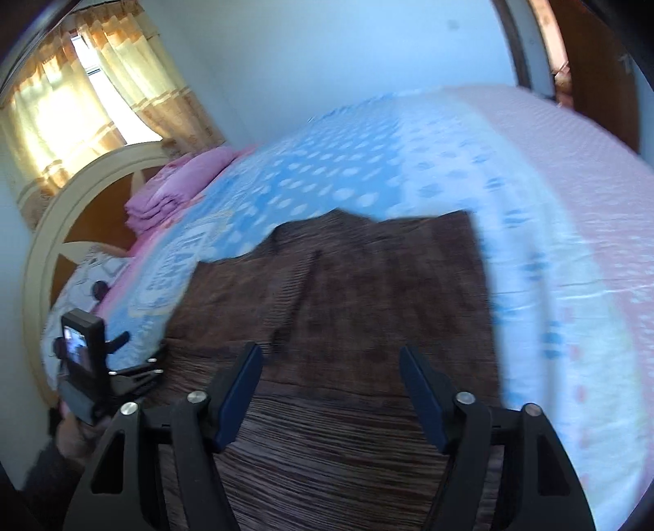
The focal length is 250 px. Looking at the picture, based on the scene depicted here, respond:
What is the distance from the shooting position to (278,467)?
5.72 inches

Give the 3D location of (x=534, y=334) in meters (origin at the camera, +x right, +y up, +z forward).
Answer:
(0.150, -0.039, 0.136)

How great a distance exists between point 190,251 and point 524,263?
58.5 cm

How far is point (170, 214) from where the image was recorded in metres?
0.909

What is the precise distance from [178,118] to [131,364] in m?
1.647

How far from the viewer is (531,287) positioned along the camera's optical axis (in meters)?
0.158

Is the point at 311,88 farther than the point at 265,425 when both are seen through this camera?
Yes

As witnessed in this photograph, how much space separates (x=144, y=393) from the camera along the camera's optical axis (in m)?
0.211

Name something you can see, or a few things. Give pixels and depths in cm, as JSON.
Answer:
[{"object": "sweater", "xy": [368, 286], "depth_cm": 22.2}]

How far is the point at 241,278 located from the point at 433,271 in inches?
9.31

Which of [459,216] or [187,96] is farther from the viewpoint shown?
[187,96]

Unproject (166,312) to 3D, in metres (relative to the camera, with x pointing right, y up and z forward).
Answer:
(-0.285, -0.053, 0.366)

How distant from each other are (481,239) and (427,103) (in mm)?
710

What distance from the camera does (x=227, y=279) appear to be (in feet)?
1.092

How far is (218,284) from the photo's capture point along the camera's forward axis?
0.333 meters

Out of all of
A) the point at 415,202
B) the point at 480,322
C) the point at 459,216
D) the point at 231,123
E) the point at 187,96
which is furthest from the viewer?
the point at 231,123

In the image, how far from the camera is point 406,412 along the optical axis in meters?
0.144

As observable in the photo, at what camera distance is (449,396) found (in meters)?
0.073
